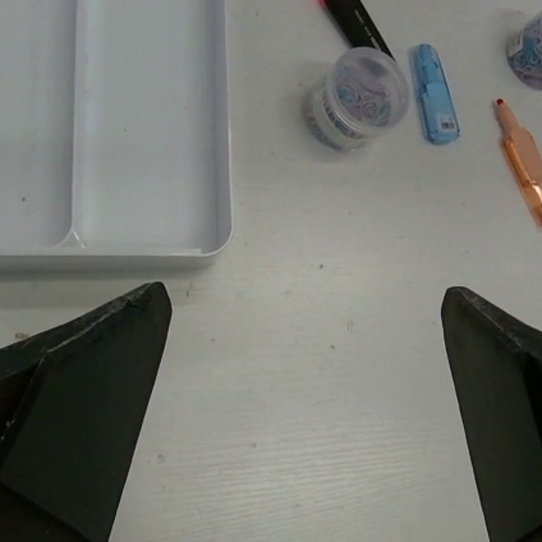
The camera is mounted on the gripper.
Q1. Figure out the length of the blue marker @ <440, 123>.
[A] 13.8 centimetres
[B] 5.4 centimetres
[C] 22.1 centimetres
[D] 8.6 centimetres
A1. [D] 8.6 centimetres

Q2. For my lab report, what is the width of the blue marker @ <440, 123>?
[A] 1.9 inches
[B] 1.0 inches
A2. [B] 1.0 inches

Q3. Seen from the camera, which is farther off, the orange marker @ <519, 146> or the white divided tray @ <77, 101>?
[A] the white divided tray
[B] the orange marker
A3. [B] the orange marker

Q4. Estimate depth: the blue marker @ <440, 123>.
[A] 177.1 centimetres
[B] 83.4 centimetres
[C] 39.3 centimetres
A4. [C] 39.3 centimetres

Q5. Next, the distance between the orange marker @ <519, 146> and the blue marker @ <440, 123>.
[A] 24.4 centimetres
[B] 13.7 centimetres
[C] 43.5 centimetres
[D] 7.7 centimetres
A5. [D] 7.7 centimetres

